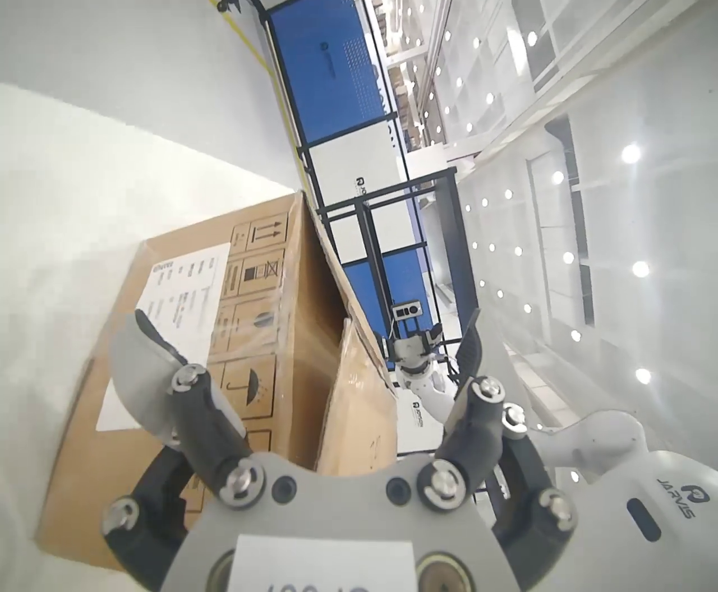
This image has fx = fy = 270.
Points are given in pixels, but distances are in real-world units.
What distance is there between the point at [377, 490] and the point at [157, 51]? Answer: About 1.896m, straight-line.
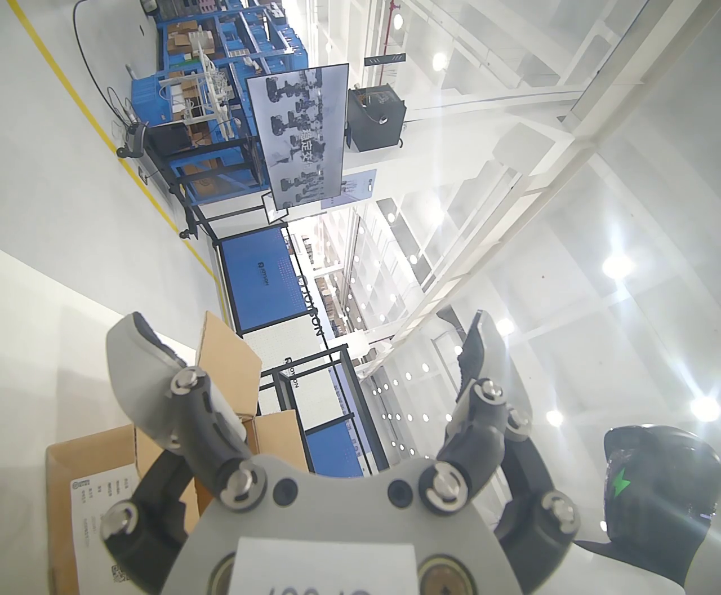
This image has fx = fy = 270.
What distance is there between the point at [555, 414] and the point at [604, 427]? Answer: About 0.659m, straight-line.
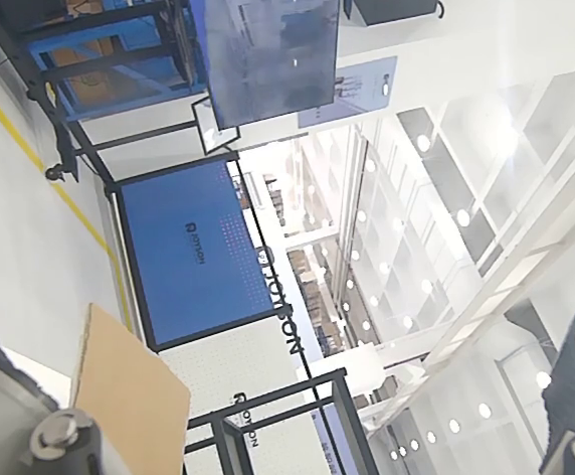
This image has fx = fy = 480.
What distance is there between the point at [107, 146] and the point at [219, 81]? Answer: About 1.107m, straight-line.
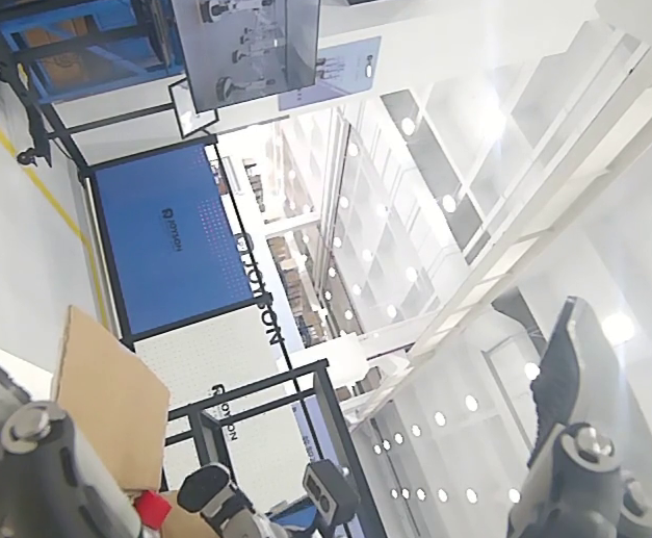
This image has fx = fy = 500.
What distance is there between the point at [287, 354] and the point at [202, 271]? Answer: About 0.863m, straight-line.
